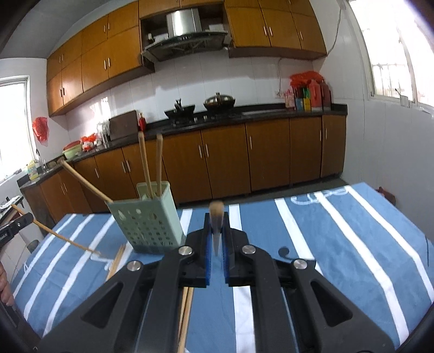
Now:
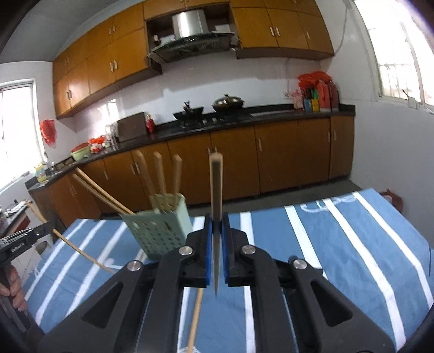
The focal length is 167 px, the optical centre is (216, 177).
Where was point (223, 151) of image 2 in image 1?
[213, 149]
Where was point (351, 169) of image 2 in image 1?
[342, 167]
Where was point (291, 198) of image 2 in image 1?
[281, 194]
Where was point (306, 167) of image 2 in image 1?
[297, 166]
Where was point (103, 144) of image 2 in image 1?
[95, 142]
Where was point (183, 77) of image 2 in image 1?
[176, 76]
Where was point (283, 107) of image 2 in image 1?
[275, 106]
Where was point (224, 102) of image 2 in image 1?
[215, 100]
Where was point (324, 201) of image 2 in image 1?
[315, 194]
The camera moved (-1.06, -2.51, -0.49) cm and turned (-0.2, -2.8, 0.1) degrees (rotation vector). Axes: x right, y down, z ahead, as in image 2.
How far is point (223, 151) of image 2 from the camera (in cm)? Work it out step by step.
In image 1: (213, 149)
Lens distortion: small
With the camera's turn undone = (213, 149) rotated by (0.2, 2.8, -0.1) degrees = (221, 148)
Disparity in y = 148 - 151 = -3 px, too small to triangulate
Depth ≈ 141.9 cm
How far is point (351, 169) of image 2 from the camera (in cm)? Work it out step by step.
In image 1: (342, 167)
Lens distortion: too large to triangulate
Depth ≈ 146.9 cm
